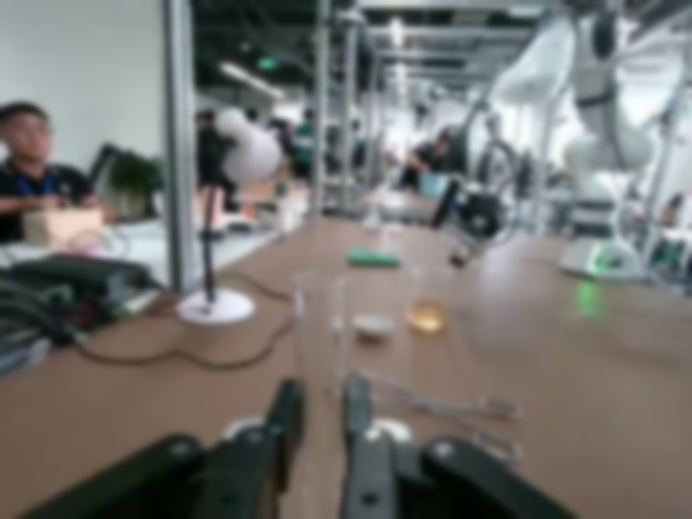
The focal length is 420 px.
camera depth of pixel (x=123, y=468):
10 cm.
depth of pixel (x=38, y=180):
182 cm.
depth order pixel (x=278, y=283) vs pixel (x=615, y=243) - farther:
Pixel (x=615, y=243).
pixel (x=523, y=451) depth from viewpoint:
44 cm.
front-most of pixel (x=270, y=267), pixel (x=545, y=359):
Pixel (x=545, y=359).
